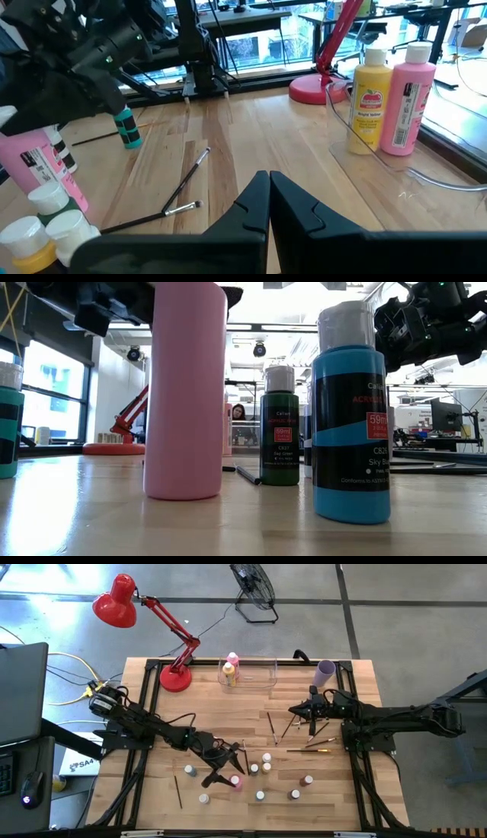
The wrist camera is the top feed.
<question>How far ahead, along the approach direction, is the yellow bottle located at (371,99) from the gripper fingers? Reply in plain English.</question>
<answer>In the gripper's forward direction, the gap from the tips to the yellow bottle located at (371,99) measures 9.8in.</answer>
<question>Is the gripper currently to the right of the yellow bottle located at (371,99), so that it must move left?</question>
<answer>no</answer>
